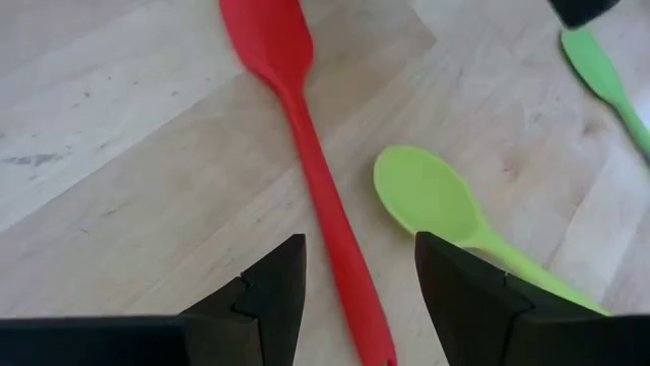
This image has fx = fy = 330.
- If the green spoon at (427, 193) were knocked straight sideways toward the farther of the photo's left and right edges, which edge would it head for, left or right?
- left
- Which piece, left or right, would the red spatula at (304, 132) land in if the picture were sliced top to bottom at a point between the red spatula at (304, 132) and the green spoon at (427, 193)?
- left
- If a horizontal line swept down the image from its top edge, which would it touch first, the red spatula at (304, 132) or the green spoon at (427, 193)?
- the red spatula
